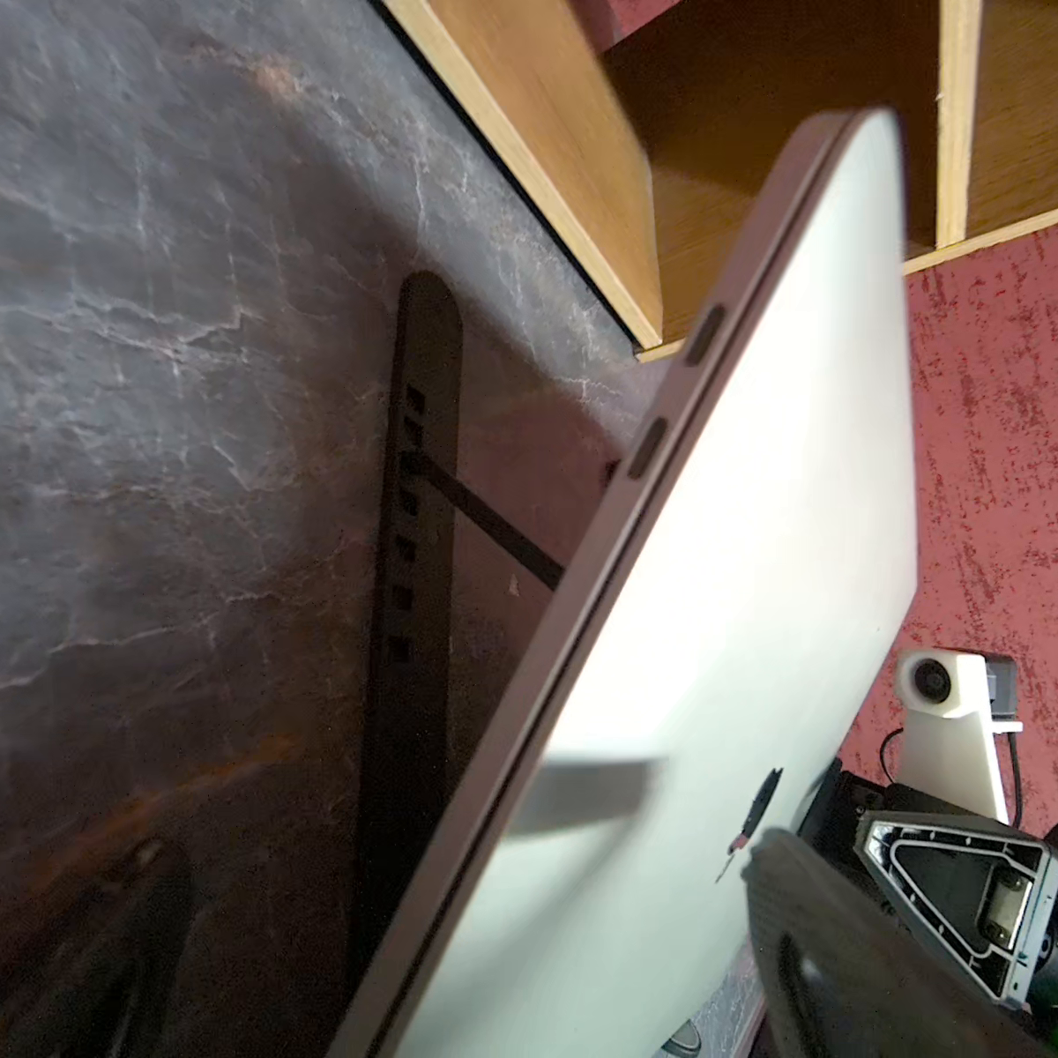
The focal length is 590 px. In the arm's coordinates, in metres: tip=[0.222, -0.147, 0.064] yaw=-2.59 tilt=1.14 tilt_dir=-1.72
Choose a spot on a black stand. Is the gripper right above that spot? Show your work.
Black stand: pixel (404, 743)
Where the gripper would land: (466, 861)
Offset right in the image ≈ 0.045 m (measured parallel to the ground, though from here the point appears left of the landing spot)
Offset up in the image ≈ 0.014 m
Image right, in the arm's axes = (cos(yaw), sin(yaw)) = (cos(-2.59), sin(-2.59)) = (-0.852, -0.524)
Image up, in the arm's axes = (-sin(yaw), cos(yaw)) = (0.524, -0.852)
Move = offset right · image right + offset up · image up = 0.045 · (-0.852, -0.524) + 0.014 · (0.524, -0.852) = (-0.031, -0.036) m
New position = tip + move = (0.222, -0.147) + (-0.031, -0.036) = (0.191, -0.183) m
Length of the move = √((-0.031)² + (-0.036)²) = 0.048 m
Lined up (within 0.02 m)? 0.048 ≥ 0.02, so no
